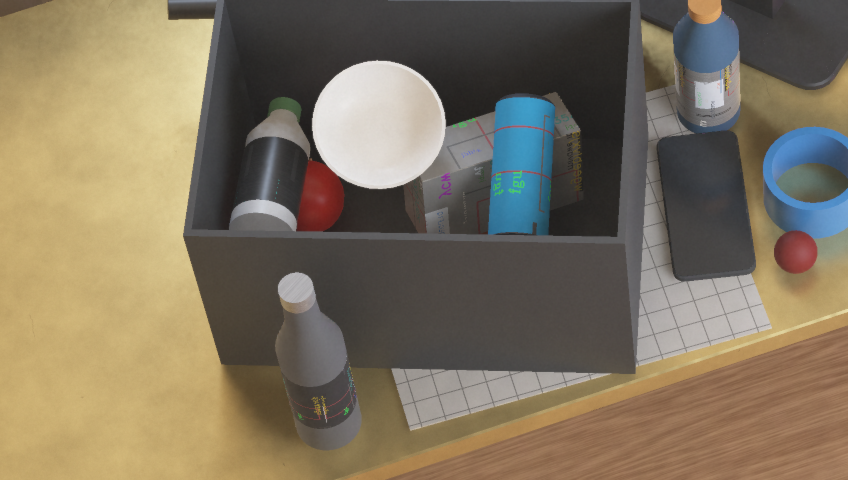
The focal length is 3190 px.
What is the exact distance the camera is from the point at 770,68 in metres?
3.034

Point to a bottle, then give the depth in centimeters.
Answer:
(706, 68), 291.8 centimeters

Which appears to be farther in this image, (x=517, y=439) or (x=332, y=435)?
(x=517, y=439)

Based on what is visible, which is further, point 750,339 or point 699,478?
point 699,478

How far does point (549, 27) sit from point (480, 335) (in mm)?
285

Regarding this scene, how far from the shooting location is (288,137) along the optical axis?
290.0 centimetres

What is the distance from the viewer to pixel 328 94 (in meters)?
2.834

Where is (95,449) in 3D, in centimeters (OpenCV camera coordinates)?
(-29.8, 19.0, 289.3)

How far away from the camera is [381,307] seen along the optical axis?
2.816 m

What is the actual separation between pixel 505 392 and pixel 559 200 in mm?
182

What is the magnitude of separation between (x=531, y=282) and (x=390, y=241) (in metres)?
0.132

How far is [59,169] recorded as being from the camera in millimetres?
3063

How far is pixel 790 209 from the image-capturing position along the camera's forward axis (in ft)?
9.546

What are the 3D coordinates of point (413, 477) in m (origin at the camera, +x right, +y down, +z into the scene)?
(-0.013, 0.284, 3.818)

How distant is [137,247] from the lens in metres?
3.006

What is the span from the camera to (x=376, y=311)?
2822 millimetres

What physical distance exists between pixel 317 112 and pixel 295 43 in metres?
0.122

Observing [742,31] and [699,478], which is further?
[699,478]
